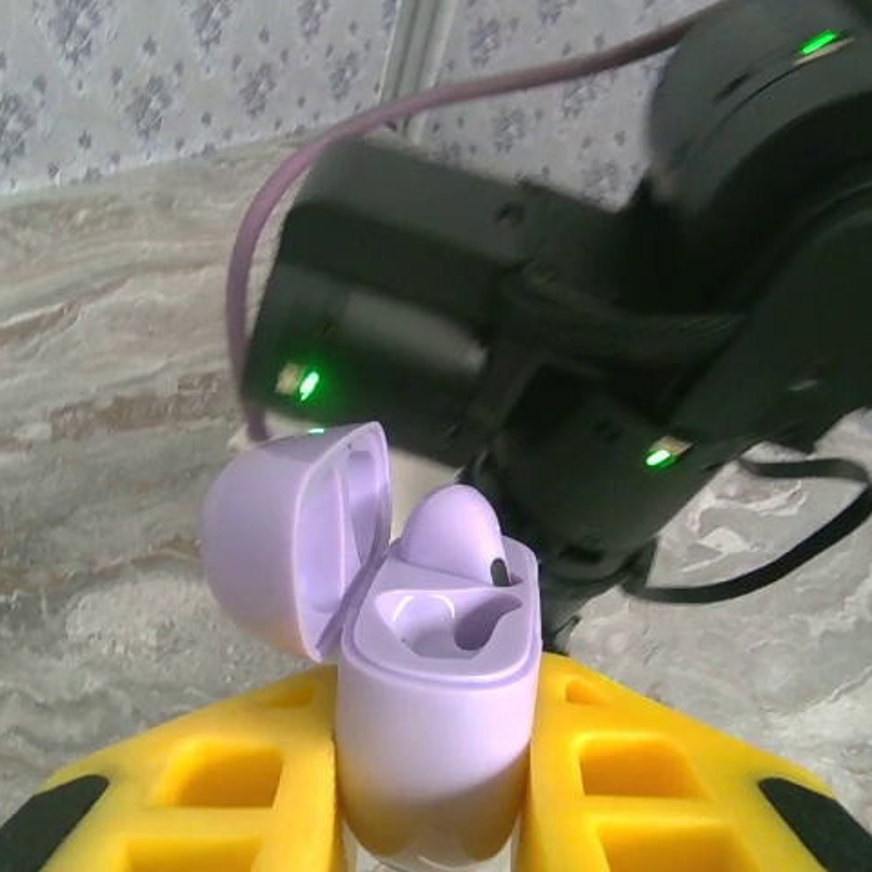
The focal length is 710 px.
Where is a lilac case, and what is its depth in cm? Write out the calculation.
Location: (429, 625)
Edge pixels: (295, 438), (515, 817)
Span in the image = √((515 - 295)² + (817 - 438)²) = 438 px
Physical span ≈ 4.3 cm
Depth = focal length · physical span / span in the image = 710 · 4.3 / 438 = 7.0 cm
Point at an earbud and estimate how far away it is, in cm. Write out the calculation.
Location: (453, 536)
Edge pixels: (410, 517), (503, 542)
Span in the image = √((503 - 410)² + (542 - 517)²) = 96 px
Physical span ≈ 1.0 cm
Depth = focal length · physical span / span in the image = 710 · 1.0 / 96 = 7.4 cm
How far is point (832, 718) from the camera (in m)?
0.371
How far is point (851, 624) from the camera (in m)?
0.422
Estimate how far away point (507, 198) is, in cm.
14.8
